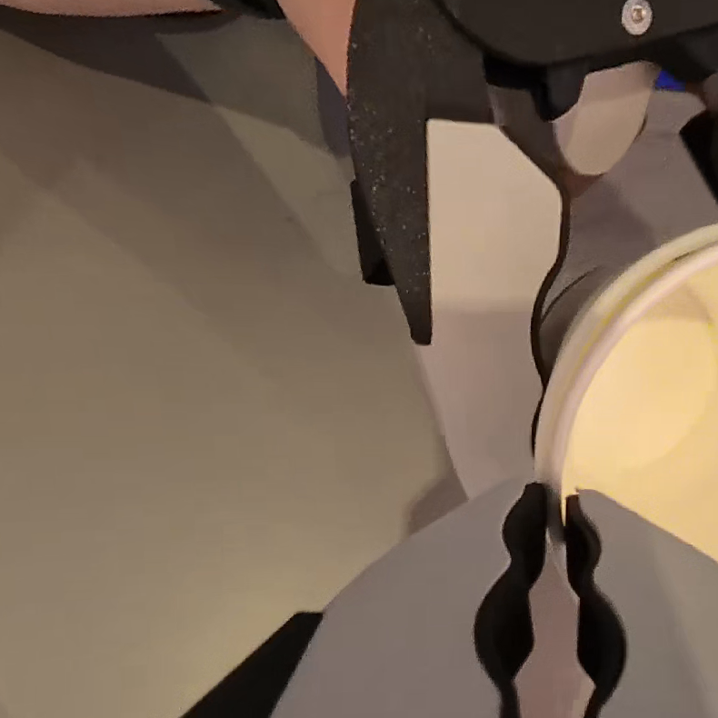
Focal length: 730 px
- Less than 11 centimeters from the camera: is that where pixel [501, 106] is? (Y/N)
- N
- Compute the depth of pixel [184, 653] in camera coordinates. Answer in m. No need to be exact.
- roughly 0.36 meters
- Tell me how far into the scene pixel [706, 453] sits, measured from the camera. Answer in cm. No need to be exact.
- roughly 17 centimeters
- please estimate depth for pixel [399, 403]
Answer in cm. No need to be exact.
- roughly 38 centimeters
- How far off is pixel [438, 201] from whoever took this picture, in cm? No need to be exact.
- roughly 15 centimeters
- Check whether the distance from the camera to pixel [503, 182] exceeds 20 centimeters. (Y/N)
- N
